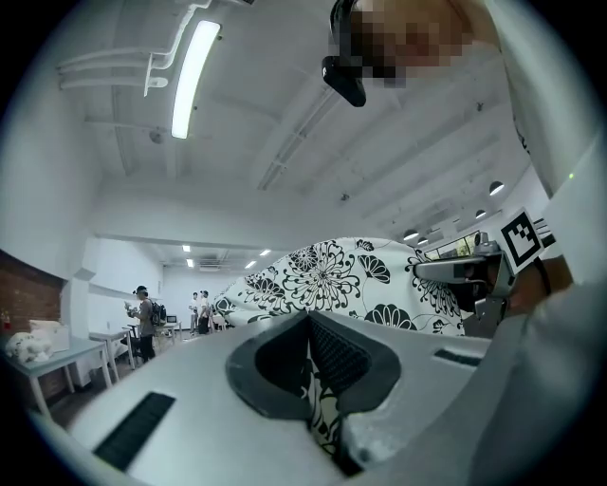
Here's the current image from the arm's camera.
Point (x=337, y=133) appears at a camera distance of 303.3 cm.
